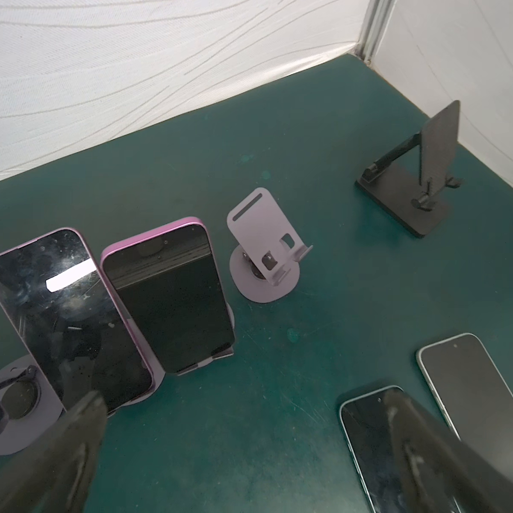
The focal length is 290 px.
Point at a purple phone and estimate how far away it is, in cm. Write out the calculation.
Location: (71, 319)
Opposite edges: (24, 243), (123, 404)
Size in pixels = √((123 - 24)² + (404 - 243)²) = 189 px
Physical size ≈ 14.5 cm
Depth = focal length × physical size / size in pixels = 290 × 14.5 / 189 = 22.2 cm
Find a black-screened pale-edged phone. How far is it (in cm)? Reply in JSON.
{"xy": [484, 415], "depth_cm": 27.7}
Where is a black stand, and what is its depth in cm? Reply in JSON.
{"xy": [438, 141], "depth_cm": 31.5}
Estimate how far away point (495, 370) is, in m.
0.294
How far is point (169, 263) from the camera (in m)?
0.197
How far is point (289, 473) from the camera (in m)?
0.266
